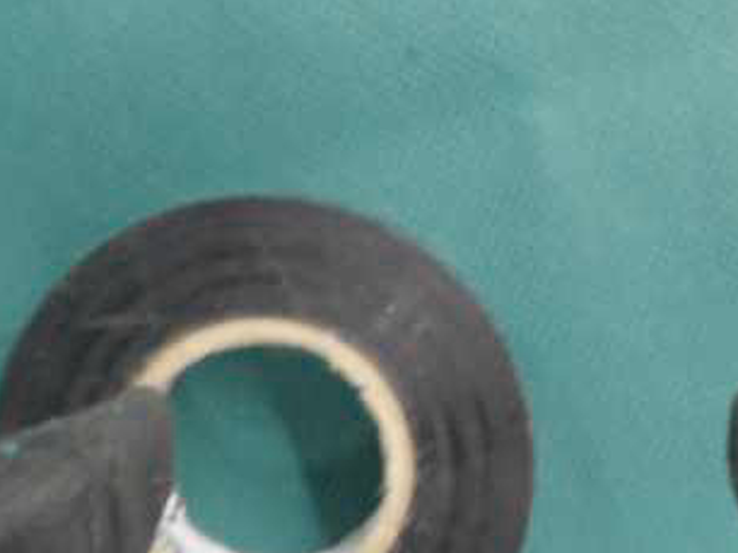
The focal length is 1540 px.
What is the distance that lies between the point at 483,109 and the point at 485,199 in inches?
0.47

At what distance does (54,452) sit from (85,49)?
0.279 ft

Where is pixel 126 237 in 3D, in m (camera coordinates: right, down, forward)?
(-0.030, -0.005, 0.192)

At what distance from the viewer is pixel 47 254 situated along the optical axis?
209mm

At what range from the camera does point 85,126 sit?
209mm

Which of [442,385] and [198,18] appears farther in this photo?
[198,18]

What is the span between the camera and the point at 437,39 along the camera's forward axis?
207 mm

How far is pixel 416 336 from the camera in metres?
0.188

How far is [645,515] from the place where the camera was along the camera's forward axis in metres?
0.207

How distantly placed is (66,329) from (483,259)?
56 mm

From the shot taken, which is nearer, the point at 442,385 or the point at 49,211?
the point at 442,385

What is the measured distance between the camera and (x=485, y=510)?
7.40 inches

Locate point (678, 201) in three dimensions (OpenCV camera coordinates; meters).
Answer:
(0.042, -0.010, 0.206)

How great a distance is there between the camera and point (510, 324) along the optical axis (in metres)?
0.207

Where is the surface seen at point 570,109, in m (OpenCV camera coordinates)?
(0.027, -0.022, 0.207)

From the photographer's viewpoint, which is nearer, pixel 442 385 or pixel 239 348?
pixel 442 385

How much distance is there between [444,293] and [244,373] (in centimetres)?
3.5

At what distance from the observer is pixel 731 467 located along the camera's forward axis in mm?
164

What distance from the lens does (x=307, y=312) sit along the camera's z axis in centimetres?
18.9

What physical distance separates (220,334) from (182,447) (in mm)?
26
